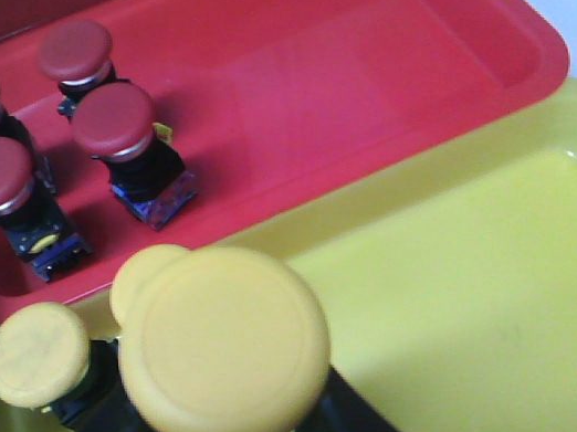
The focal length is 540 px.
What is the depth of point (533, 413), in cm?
23.1
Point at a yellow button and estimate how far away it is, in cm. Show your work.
Location: (224, 351)
Endpoints: (132, 303), (318, 396)
Size in the image = √((318 − 132)² + (396 − 303)²) = 208 px
Physical size ≈ 3.3 cm
Depth = focal length × physical size / size in the image = 540 × 3.3 / 208 = 8.6 cm
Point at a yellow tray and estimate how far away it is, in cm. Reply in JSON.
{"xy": [441, 261], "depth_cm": 26.8}
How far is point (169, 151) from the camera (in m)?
0.272
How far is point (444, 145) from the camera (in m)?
0.263
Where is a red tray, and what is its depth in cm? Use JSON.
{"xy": [291, 95], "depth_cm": 33.0}
